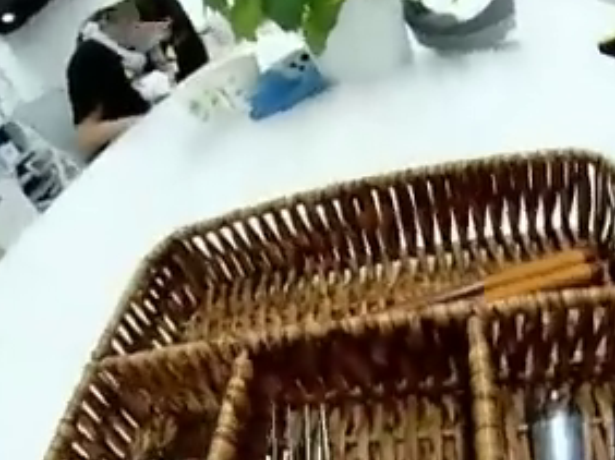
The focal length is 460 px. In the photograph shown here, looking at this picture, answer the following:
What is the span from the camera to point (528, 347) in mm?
143

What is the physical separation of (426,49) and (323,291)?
22.00 inches

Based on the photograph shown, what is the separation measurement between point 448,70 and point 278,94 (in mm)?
224

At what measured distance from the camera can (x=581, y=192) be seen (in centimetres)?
20.1

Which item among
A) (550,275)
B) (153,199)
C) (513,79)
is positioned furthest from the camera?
(153,199)

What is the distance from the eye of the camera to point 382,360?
0.514 feet

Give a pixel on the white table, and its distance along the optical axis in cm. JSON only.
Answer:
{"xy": [59, 269], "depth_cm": 47.9}

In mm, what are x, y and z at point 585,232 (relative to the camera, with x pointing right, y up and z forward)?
(142, 9, 208)

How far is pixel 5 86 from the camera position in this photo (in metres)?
3.918

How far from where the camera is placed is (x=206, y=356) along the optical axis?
0.168m

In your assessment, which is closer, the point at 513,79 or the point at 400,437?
the point at 400,437

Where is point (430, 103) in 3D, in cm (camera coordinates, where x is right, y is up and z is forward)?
(12.4, 13.7, 45.5)

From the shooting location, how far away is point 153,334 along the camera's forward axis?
0.230 metres

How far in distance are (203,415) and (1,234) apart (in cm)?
264.5

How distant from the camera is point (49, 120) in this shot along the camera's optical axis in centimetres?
139.6

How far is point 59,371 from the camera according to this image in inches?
11.93

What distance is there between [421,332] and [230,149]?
0.454 metres

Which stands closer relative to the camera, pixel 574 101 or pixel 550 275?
pixel 550 275
